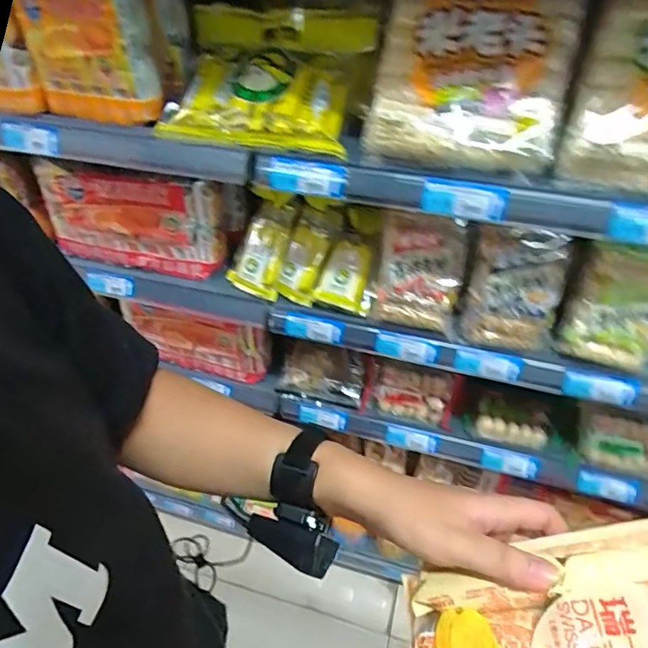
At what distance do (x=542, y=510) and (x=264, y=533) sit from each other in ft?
0.685

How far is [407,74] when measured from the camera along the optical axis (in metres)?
0.627

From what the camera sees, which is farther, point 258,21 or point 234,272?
point 234,272

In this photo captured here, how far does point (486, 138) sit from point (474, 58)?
0.099 metres

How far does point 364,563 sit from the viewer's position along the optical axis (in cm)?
132.3

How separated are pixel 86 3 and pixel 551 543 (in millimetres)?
789

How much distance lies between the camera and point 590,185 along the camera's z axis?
1.890ft

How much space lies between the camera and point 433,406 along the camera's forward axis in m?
0.947

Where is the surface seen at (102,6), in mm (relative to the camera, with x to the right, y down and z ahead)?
(-286, -410, 643)

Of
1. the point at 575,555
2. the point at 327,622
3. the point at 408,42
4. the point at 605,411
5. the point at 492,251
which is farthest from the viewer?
the point at 327,622

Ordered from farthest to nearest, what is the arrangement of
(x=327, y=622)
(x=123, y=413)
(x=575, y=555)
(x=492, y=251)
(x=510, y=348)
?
(x=327, y=622) → (x=510, y=348) → (x=492, y=251) → (x=123, y=413) → (x=575, y=555)

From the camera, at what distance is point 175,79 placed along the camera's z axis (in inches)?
30.44

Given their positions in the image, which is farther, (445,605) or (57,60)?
(57,60)

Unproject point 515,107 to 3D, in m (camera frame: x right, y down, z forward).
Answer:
(0.228, -0.258, 0.594)

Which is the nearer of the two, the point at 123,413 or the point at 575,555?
the point at 575,555

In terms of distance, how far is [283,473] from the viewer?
381 mm

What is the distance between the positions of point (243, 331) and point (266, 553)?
81.4 centimetres

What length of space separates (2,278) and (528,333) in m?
0.685

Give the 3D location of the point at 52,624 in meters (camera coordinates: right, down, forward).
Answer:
(-0.134, 0.149, 0.246)

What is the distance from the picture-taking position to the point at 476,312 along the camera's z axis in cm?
77.2

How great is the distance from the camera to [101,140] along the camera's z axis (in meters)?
0.747

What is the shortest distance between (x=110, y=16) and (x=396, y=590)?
4.726 ft

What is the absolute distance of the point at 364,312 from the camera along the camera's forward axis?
0.831 meters
